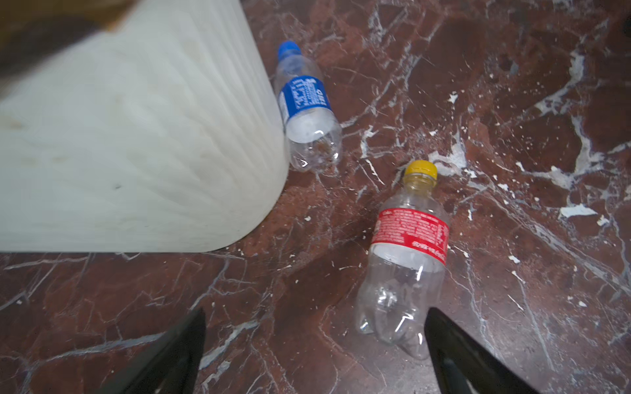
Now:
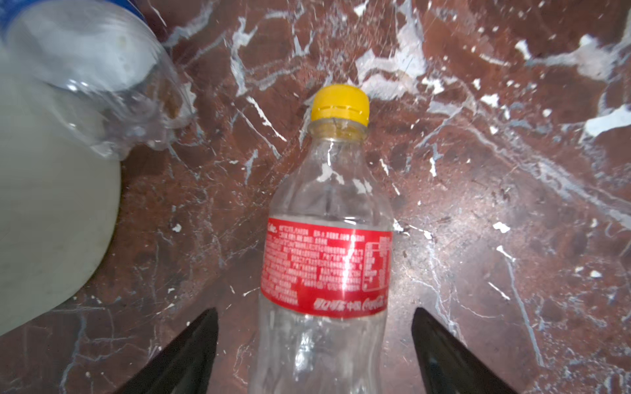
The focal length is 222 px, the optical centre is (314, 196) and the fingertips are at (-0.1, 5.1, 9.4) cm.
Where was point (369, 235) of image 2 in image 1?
[440, 221]
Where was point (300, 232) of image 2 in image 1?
[406, 212]
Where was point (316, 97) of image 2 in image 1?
[409, 164]
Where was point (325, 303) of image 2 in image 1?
[418, 244]
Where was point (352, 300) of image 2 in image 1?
[431, 247]
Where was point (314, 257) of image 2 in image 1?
[414, 223]
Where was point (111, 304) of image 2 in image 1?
[249, 257]
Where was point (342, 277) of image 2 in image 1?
[427, 234]
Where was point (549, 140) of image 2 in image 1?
[540, 214]
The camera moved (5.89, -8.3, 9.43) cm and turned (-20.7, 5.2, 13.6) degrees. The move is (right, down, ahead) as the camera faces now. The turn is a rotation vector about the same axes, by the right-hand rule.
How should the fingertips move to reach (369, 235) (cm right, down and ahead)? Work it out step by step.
Match in image 1: (440, 221)
Lens distortion: small
Without the rotation = (440, 221) rotated by (20.7, -5.2, -13.6) degrees = (413, 112)
Parallax in y = 112 - 235 = -123 px
Pixels from centre = 112 - 196 = -84 px
Depth = (focal length × move down - pixels from centre × move ahead) / parallax = (222 × (-8.3) - (-84) × 9.43) / (-123) = (-1842.6 - (-792.12)) / (-123) = -1050.48 / (-123) = 8.5 cm
Right of the camera = (x - centre x) × depth / focal length = (369 - 314) × 8.5 / 222 = 2.1 cm
Down from the camera = (y - centre y) × depth / focal length = (235 - 196) × 8.5 / 222 = 1.5 cm
From the fingertips = (right, down, depth) - fingertips = (2.1, 1.5, 8.5) - (-0.1, 5.1, 9.4) = (2.2, -3.6, -0.9) cm
Is that point where the fingertips would close? no
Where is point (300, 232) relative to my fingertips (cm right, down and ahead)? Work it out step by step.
Match in image 1: (406, 212)
Lens distortion: small
Without the rotation = (406, 212) rotated by (20.7, -5.2, -13.6) degrees = (379, 111)
Parallax in y = 111 - 232 = -121 px
Pixels from centre = 111 - 196 = -85 px
Depth = (focal length × move down - pixels from centre × move ahead) / parallax = (222 × (-8.3) - (-85) × 9.43) / (-121) = (-1842.6 - (-801.55)) / (-121) = -1041.05 / (-121) = 8.6 cm
Right of the camera = (x - centre x) × depth / focal length = (300 - 314) × 8.6 / 222 = -0.5 cm
Down from the camera = (y - centre y) × depth / focal length = (232 - 196) × 8.6 / 222 = 1.4 cm
From the fingertips = (right, down, depth) - fingertips = (-0.5, 1.4, 8.6) - (-0.1, 5.1, 9.4) = (-0.4, -3.7, -0.8) cm
Is that point where the fingertips would close? no
